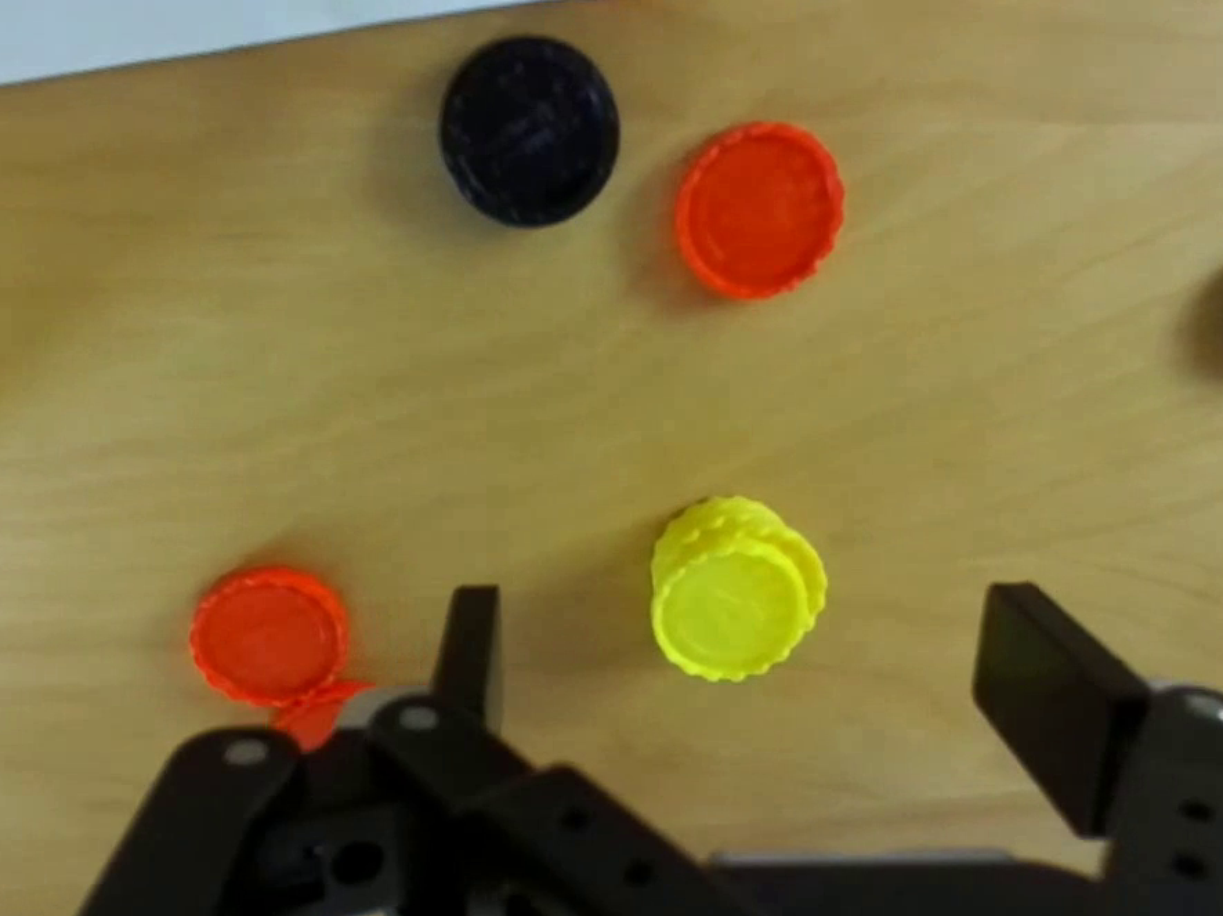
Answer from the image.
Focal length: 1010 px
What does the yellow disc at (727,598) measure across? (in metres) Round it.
0.03 metres

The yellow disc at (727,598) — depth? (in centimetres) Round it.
21 centimetres

